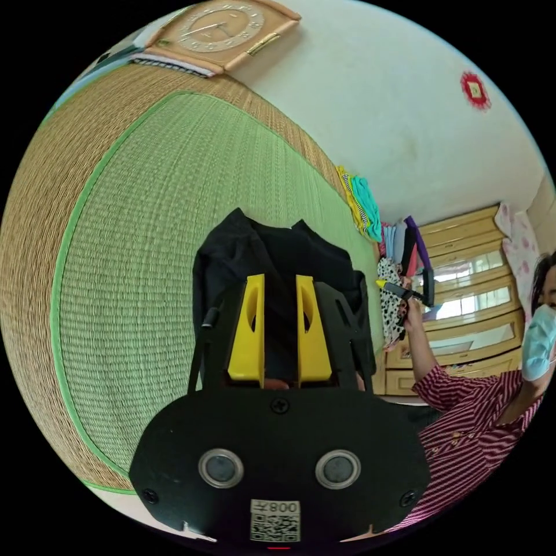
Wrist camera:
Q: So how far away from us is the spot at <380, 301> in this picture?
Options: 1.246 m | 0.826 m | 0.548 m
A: 0.826 m
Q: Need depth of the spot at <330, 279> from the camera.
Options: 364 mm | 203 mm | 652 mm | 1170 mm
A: 364 mm
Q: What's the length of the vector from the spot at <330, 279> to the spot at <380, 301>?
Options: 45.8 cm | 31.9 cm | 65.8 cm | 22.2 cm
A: 65.8 cm
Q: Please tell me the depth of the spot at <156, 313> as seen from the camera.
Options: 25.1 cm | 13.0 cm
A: 13.0 cm
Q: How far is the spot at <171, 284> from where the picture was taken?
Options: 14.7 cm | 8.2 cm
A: 14.7 cm
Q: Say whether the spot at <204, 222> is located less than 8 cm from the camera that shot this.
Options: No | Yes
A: No
